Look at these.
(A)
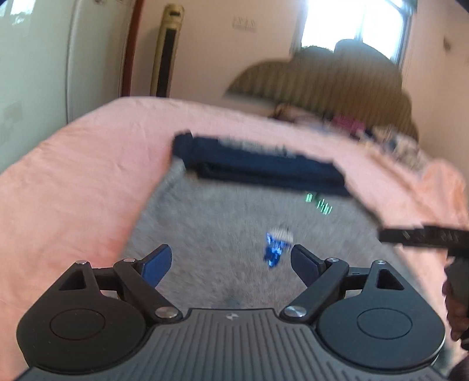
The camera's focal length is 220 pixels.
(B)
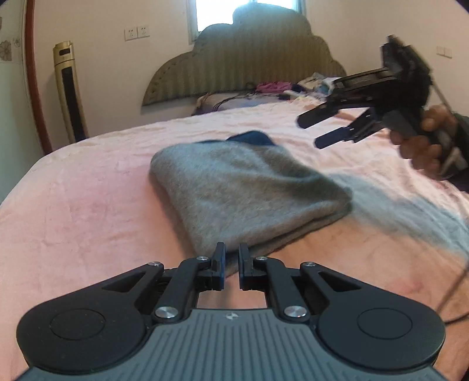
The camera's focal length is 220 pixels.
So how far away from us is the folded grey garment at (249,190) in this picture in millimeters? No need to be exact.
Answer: 243
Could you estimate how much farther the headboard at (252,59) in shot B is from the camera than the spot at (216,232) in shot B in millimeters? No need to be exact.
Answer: 1238
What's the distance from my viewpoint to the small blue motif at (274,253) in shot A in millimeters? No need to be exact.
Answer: 246
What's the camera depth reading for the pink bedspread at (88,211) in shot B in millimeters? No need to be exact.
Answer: 280
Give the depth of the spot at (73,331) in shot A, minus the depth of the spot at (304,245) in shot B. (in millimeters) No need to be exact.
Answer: -174
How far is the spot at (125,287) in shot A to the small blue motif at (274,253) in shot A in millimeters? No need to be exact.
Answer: 197
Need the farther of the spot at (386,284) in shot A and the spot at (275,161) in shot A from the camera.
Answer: spot at (275,161) in shot A
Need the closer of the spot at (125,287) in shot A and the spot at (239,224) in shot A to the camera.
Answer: spot at (125,287) in shot A
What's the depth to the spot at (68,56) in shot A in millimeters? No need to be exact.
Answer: 541
